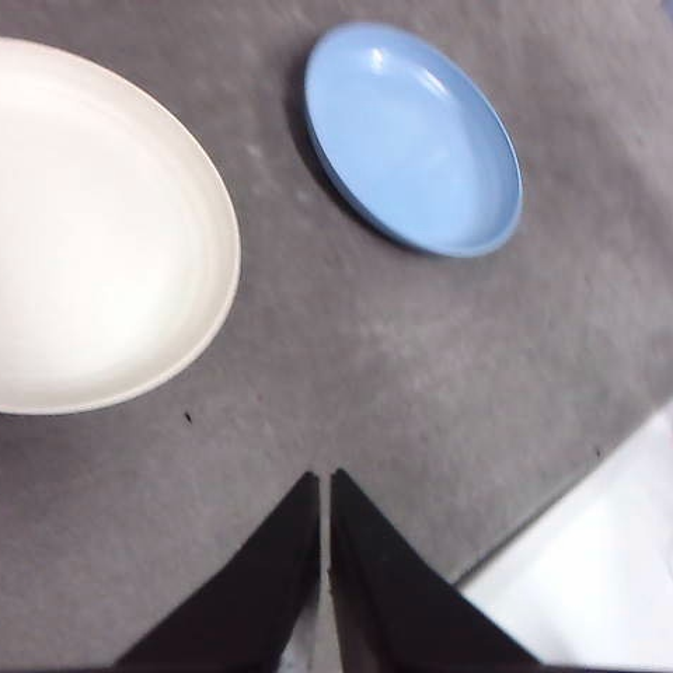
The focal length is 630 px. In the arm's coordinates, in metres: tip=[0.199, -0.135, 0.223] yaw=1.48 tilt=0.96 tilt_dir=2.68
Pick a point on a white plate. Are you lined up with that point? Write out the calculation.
White plate: at (55, 246)
Spot straight below the gripper: (119, 606)
Gap right in the image: about -0.061 m
Gap up in the image: about 0.165 m
Image right, in the arm's axes = (cos(yaw), sin(yaw)) = (cos(1.48), sin(1.48)) = (0.091, 0.996)
Image up, in the arm's axes = (-sin(yaw), cos(yaw)) = (-0.996, 0.091)
Move = gap right * image right + gap up * image up = -0.061 * (0.091, 0.996) + 0.165 * (-0.996, 0.091) = (-0.170, -0.046) m
Goal = tip + move = (0.199, -0.135) + (-0.170, -0.046) = (0.029, -0.181) m
Length of the move = sqrt((-0.170)^2 + (-0.046)^2) = 0.176 m
Lined up (within 0.02 m)? 0.176 >= 0.02, so no
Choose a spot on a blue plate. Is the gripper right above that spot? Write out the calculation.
Blue plate: at (410, 140)
Spot straight below the gripper: (119, 606)
Gap right in the image: about 0.168 m
Gap up in the image: about 0.347 m
Image right, in the arm's axes = (cos(yaw), sin(yaw)) = (cos(1.48), sin(1.48)) = (0.091, 0.996)
Image up, in the arm's axes = (-sin(yaw), cos(yaw)) = (-0.996, 0.091)
Move = gap right * image right + gap up * image up = 0.168 * (0.091, 0.996) + 0.347 * (-0.996, 0.091) = (-0.330, 0.199) m
Goal = tip + move = (0.199, -0.135) + (-0.330, 0.199) = (-0.131, 0.064) m
Length of the move = sqrt((-0.330)^2 + 0.199^2) = 0.385 m
Lined up (within 0.02 m)? 0.385 >= 0.02, so no
